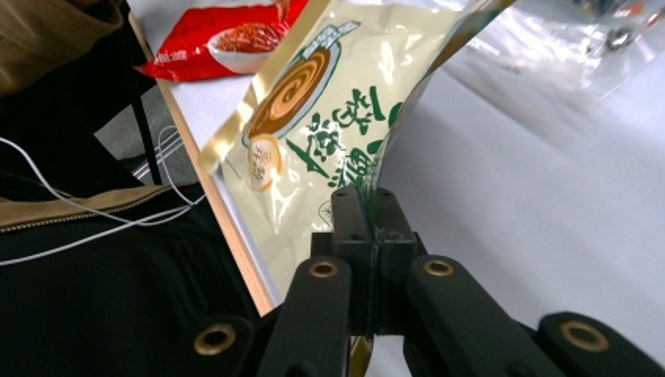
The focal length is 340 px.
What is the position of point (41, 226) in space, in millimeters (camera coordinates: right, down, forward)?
(-196, 26, 228)

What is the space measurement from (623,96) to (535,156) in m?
0.043

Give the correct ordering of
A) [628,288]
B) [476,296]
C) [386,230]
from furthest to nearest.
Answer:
1. [628,288]
2. [386,230]
3. [476,296]

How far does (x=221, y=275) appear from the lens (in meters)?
0.225

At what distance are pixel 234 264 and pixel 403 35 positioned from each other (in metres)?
0.175

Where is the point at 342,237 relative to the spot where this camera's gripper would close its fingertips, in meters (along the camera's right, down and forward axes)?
(-0.006, 0.005, -0.032)

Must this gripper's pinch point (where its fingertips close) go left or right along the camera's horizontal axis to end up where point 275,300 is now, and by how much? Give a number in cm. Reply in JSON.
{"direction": "left", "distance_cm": 3.6}

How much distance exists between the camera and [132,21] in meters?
0.345

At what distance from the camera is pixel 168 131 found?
4.391 ft

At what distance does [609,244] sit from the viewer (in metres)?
0.122

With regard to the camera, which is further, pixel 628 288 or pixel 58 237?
pixel 58 237

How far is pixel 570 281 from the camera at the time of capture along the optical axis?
12.2cm

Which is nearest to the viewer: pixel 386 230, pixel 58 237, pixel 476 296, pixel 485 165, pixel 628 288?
pixel 476 296

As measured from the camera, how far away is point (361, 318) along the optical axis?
8.1 centimetres

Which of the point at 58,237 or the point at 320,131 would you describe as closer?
the point at 320,131

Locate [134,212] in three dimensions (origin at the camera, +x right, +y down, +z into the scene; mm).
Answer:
(-167, 20, 286)

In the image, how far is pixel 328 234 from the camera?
94 mm

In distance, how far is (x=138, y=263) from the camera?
220mm

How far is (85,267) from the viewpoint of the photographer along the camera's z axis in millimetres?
207

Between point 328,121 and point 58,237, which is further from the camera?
point 58,237

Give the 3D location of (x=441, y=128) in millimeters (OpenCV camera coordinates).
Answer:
(53, -29, 166)

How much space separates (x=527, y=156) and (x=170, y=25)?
0.313 metres

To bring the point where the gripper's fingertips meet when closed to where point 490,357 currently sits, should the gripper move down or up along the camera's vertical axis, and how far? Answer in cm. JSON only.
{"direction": "down", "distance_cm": 1.7}

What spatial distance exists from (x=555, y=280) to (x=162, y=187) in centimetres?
33.2

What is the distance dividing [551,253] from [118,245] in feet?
0.806

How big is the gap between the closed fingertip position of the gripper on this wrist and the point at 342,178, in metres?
0.020

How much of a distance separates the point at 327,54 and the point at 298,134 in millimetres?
41
